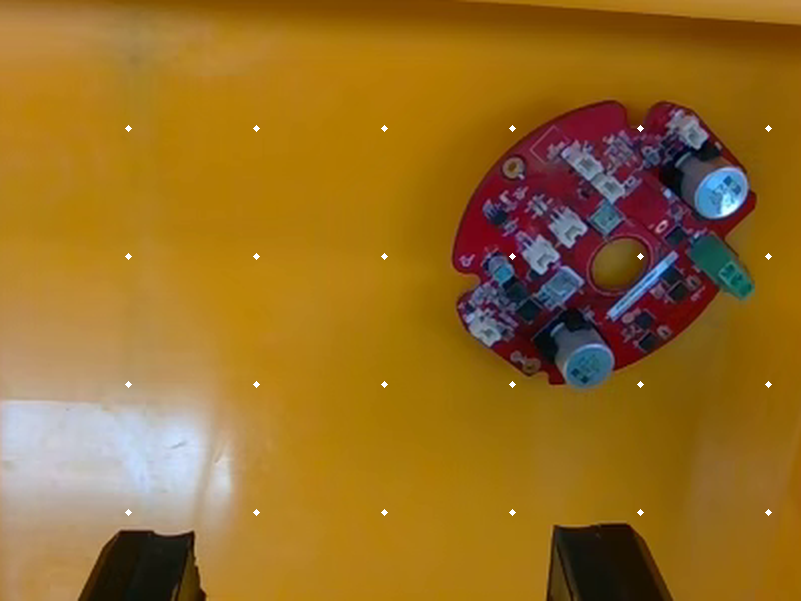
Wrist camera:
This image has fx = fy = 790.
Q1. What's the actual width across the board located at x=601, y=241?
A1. 90 mm

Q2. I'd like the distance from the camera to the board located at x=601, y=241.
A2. 231 mm

